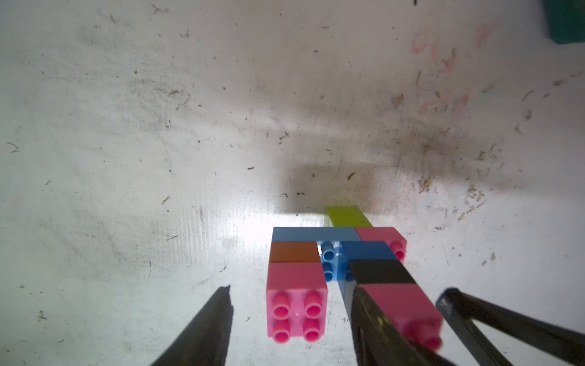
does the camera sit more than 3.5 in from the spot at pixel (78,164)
yes
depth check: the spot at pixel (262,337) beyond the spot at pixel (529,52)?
yes
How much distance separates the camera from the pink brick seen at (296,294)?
That's 4.0 in.
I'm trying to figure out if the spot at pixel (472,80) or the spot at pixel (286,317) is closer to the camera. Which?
The nearer one is the spot at pixel (286,317).
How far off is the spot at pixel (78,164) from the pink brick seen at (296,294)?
Somewhere around 8.5 in.
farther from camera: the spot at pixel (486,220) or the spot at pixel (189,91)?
Probably the spot at pixel (486,220).
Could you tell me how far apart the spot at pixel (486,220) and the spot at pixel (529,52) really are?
Just about 5.5 in.
